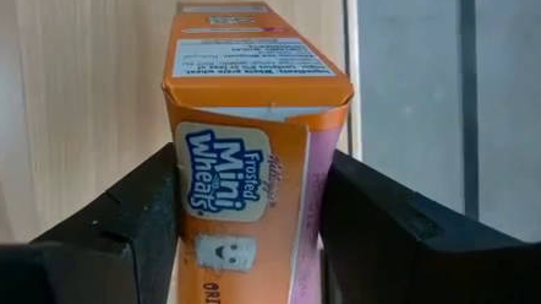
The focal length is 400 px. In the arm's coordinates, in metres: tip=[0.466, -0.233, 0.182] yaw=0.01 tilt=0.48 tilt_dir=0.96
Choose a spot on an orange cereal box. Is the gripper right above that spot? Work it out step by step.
Orange cereal box: pixel (250, 110)
Going straight down, the gripper lands at: (256, 161)
Offset right in the picture ~ -0.012 m
Offset up in the picture ~ 0.014 m
Picture right, in the arm's axes = (cos(yaw), sin(yaw)) = (cos(0.01), sin(0.01)) = (1.000, 0.010)
Picture up, in the arm's axes = (-sin(yaw), cos(yaw)) = (-0.010, 1.000)
Move = offset right * picture right + offset up * picture up = -0.012 * (1.000, 0.010) + 0.014 * (-0.010, 1.000) = (-0.012, 0.014) m
New position = tip + move = (0.466, -0.233) + (-0.012, 0.014) = (0.454, -0.219) m
Distance to move = sqrt((-0.012)**2 + 0.014**2) = 0.018 m
Lined up (within 0.02 m)? 0.018 < 0.02, so yes
